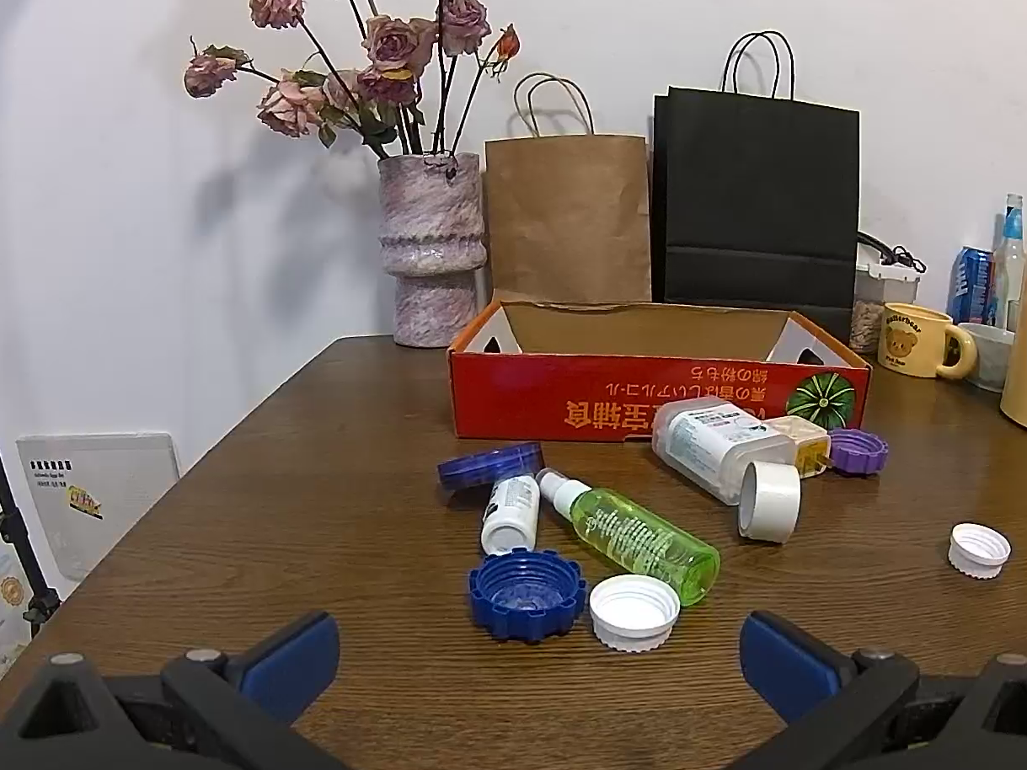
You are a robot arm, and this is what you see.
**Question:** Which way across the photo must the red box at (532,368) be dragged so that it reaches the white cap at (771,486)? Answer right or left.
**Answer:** Right.

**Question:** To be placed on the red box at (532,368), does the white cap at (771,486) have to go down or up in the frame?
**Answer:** Up.

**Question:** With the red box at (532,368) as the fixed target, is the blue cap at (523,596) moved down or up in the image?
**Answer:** Up.

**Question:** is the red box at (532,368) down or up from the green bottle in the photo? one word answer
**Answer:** Up.

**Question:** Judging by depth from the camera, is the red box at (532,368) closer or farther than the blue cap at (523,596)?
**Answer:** Farther.

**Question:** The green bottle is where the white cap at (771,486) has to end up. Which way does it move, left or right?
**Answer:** Left.

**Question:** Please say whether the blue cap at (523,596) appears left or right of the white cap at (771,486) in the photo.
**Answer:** Left.

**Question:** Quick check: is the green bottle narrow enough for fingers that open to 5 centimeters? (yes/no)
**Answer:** Yes.

